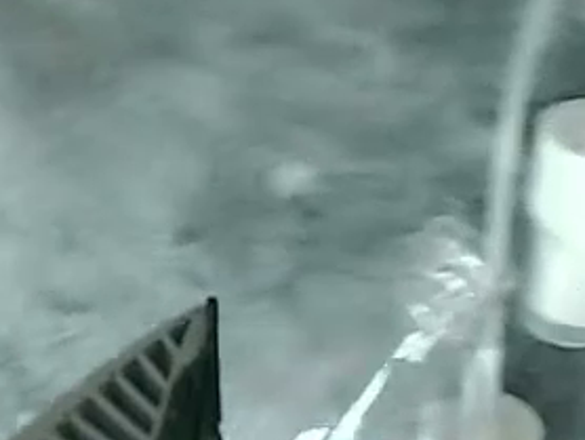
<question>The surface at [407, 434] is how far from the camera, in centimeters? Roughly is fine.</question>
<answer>That's 19cm.</answer>
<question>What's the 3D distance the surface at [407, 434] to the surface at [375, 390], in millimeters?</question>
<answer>Close to 12mm.</answer>
